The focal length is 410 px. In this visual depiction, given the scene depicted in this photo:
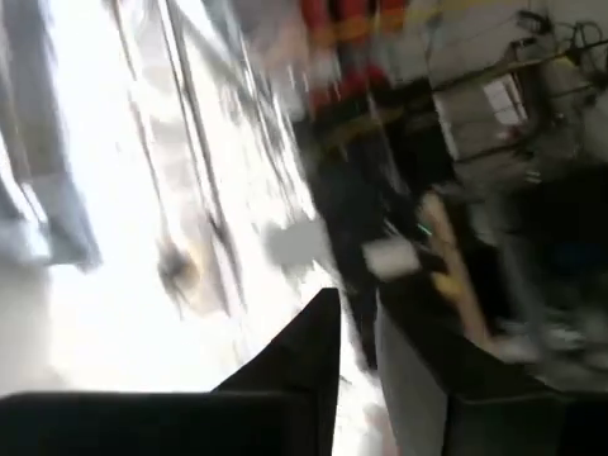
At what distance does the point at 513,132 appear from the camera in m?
2.454

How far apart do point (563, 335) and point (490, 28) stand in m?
1.971

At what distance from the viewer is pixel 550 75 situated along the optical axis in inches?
84.76

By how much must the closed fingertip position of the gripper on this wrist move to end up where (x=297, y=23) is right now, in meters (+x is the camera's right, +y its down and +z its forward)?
(-0.070, -1.696, 3.263)

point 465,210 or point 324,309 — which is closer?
point 324,309

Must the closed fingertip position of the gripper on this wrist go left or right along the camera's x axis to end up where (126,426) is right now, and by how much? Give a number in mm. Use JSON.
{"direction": "left", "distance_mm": 31}

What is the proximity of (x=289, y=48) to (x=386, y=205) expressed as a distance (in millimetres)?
1773

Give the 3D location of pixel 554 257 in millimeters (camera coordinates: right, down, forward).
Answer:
(1159, 138, 1831)

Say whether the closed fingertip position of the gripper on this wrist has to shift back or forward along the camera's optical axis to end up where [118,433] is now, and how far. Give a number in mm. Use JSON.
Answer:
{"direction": "back", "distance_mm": 72}

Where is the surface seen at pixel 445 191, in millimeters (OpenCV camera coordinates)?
(773, -197, 2209)

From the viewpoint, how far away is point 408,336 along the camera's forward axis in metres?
0.079

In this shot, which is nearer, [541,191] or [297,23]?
[541,191]

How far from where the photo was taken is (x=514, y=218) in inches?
75.29

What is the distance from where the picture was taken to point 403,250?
2336 millimetres

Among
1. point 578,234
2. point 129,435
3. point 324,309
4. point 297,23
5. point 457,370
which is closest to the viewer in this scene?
point 129,435

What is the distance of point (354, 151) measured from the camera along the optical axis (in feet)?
8.278

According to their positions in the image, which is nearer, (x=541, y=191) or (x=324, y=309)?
(x=324, y=309)

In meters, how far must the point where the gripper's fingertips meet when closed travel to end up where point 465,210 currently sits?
2.278

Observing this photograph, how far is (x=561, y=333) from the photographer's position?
206.4 centimetres

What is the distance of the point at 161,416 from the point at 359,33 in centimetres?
366.8

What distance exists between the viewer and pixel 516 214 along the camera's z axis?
189.4 centimetres

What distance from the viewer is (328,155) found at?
255.6cm

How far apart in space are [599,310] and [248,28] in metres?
3.240

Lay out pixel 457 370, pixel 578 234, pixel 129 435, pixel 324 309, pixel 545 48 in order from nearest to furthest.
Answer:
pixel 129 435, pixel 457 370, pixel 324 309, pixel 578 234, pixel 545 48

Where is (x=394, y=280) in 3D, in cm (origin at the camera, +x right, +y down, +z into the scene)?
(54.6, 31.6, 244.4)

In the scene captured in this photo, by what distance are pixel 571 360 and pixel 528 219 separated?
0.817m

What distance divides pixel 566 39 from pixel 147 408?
2.464 metres
